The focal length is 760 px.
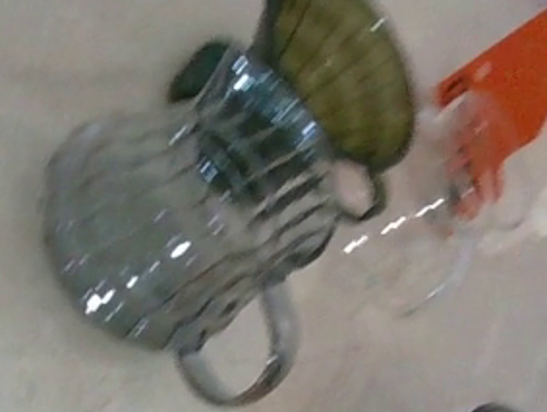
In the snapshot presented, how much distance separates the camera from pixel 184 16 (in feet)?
1.406

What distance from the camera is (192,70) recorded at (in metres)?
0.402

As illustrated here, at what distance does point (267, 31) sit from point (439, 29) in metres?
0.319

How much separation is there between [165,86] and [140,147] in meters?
0.128

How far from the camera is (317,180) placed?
0.312m

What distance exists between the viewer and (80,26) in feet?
1.235

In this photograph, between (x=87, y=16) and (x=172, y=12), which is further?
(x=172, y=12)

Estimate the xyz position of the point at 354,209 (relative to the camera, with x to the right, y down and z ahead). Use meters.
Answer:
(0.042, 0.003, 0.399)

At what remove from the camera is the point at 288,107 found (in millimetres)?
324

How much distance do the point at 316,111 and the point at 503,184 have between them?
178mm

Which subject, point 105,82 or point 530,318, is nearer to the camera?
point 105,82

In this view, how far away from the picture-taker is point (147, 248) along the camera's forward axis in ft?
0.950

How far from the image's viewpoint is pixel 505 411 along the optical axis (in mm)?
379

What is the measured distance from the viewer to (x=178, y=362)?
34.3 cm

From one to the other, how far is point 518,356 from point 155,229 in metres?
0.377

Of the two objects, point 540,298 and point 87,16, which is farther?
point 540,298

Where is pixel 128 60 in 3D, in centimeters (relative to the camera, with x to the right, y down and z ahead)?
(-7.2, -7.1, 39.0)

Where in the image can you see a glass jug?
(176, 229)
